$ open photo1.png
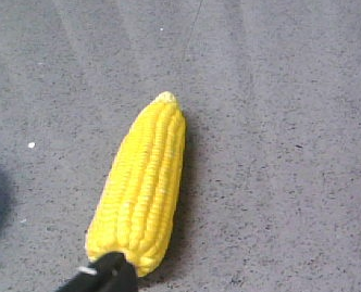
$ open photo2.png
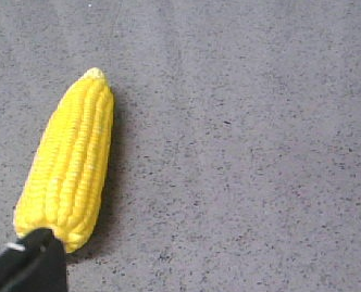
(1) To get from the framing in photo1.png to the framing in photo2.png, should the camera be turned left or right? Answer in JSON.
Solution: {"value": "right"}
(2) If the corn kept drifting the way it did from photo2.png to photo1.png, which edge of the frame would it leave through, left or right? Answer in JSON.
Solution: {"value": "right"}
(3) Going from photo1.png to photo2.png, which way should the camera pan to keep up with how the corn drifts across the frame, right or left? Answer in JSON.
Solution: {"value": "left"}
